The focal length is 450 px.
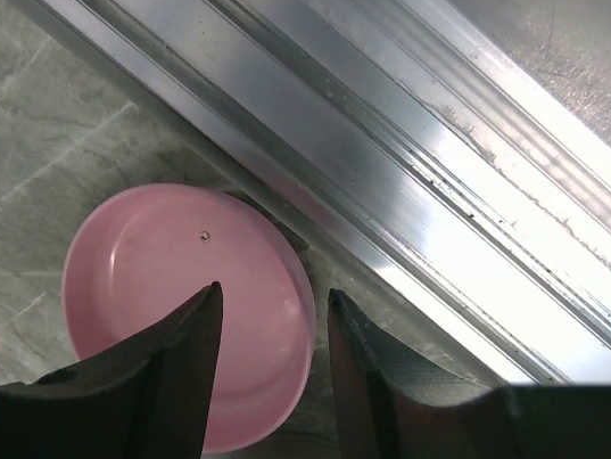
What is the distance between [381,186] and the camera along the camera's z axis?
0.166 meters

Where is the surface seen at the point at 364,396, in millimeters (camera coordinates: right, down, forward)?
(10, 29, 75)

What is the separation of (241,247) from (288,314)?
33 millimetres

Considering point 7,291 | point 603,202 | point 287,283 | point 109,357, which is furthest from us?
point 7,291

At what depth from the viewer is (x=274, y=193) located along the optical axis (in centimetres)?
17.7

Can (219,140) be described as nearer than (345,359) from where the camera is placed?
No

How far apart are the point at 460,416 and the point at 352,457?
0.058m

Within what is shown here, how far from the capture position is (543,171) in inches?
5.97

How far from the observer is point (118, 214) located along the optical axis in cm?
18.0

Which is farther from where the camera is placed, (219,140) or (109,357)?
(219,140)

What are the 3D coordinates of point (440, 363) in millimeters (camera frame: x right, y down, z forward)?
(58, 57, 189)

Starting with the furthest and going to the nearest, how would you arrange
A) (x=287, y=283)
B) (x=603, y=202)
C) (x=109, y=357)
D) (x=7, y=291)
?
(x=7, y=291)
(x=287, y=283)
(x=603, y=202)
(x=109, y=357)

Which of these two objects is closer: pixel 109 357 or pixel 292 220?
pixel 109 357

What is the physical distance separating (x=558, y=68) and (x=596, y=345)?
0.104 meters

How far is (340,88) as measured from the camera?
0.156m

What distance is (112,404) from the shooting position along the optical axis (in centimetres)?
6.0

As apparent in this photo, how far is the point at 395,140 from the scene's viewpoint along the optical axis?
15.9cm

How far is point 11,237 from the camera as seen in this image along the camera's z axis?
8.55 inches

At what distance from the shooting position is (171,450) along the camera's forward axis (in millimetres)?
88

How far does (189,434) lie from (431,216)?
0.111m

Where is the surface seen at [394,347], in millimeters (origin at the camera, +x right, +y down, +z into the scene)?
(19, 25, 94)

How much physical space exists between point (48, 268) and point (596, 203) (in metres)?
0.239

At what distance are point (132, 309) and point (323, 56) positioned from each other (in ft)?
0.452
